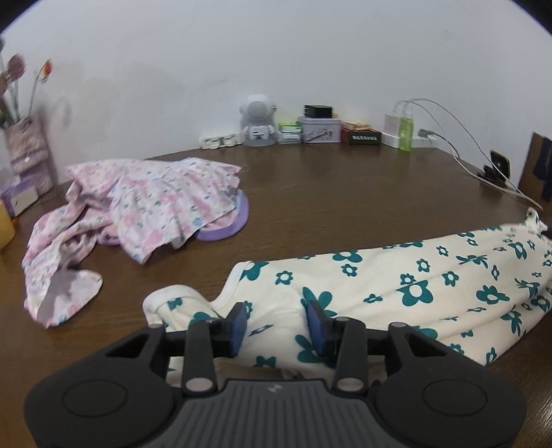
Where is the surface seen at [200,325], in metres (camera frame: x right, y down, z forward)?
(-0.029, 0.030, 0.093)

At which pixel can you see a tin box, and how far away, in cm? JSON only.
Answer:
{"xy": [319, 129], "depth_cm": 57.7}

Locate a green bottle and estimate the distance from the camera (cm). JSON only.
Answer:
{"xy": [406, 133], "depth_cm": 54.7}

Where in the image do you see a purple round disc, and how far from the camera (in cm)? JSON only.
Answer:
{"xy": [233, 226], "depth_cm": 26.3}

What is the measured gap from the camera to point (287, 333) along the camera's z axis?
0.439 ft

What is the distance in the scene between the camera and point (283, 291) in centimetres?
16.3

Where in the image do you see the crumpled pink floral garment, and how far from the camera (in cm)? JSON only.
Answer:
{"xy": [138, 210], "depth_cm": 24.4}

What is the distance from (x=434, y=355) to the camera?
0.07 m

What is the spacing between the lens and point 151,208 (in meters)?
0.25

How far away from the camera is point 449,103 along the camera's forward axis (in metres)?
0.62

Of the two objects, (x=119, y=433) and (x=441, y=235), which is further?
(x=441, y=235)

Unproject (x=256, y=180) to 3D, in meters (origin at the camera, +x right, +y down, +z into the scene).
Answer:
(-0.029, -0.102, 0.382)

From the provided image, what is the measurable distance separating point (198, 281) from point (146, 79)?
23.11 inches

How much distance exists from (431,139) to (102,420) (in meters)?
0.83

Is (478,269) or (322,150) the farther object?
(322,150)

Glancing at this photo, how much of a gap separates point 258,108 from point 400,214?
1.357 feet

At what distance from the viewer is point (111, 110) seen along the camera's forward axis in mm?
497

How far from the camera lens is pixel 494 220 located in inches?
10.99

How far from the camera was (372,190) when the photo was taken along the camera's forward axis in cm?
34.5

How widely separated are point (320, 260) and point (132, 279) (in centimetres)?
16.4

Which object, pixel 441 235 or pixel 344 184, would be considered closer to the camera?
pixel 441 235

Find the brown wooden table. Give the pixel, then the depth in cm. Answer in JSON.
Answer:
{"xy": [328, 203], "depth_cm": 31.3}
